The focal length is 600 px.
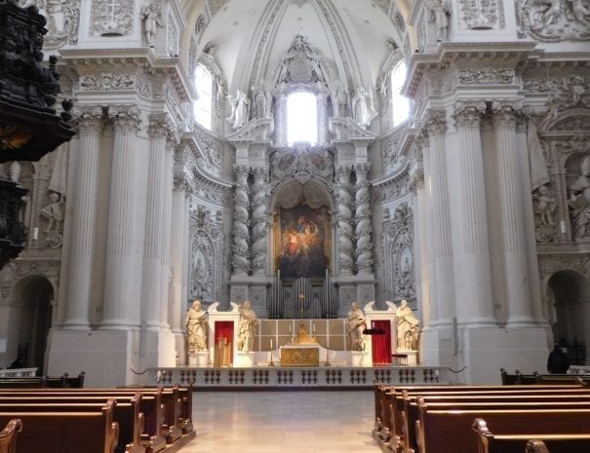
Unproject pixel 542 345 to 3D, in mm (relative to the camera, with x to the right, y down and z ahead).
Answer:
(6891, 3310, 16766)

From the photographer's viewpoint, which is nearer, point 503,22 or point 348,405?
point 348,405

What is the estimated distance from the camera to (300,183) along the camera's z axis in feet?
101

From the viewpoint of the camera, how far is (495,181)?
1828cm

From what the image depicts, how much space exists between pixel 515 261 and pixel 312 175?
14.9 m

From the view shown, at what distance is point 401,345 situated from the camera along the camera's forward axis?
2136 centimetres

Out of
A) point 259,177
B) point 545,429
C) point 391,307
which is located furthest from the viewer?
point 259,177

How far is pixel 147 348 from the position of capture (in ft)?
58.5

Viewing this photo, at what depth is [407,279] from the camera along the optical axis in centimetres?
2725

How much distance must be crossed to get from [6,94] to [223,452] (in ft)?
17.0

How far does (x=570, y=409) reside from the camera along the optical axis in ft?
16.5

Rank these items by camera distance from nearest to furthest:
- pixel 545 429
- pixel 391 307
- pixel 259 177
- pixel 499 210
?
pixel 545 429 → pixel 499 210 → pixel 391 307 → pixel 259 177

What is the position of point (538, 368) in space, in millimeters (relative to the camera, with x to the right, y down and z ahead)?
(6675, 3898, 16500)

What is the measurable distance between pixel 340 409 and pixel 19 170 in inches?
514

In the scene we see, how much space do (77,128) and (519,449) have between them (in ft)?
57.9

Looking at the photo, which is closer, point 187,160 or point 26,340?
point 26,340

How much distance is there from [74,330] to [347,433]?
10650 mm

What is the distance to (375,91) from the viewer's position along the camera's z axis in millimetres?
31453

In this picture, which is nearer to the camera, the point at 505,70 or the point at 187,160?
the point at 505,70

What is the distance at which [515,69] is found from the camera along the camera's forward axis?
1891 centimetres

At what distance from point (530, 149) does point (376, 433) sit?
13.0m

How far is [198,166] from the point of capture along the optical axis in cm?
2723

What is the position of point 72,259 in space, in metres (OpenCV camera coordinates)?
(-6.56, 0.98, 17.78)
